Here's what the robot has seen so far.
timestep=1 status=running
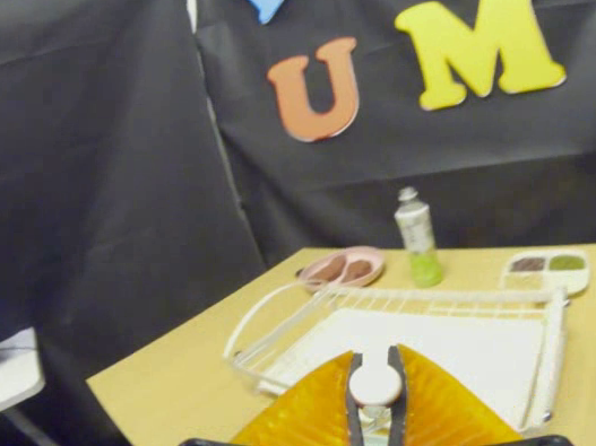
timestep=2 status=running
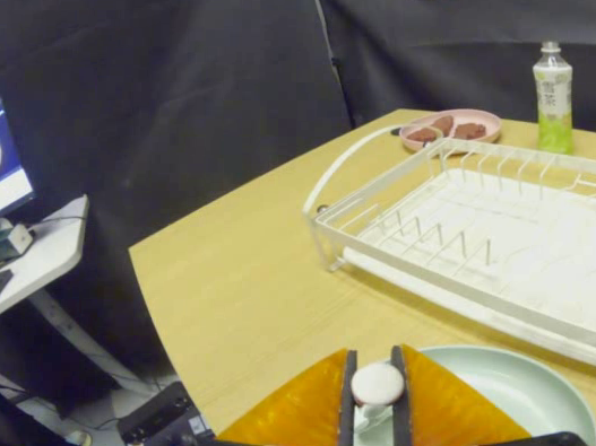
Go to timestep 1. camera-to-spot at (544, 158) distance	65.0 cm
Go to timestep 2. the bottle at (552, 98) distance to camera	41.5 cm
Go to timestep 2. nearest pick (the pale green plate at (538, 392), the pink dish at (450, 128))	The pale green plate
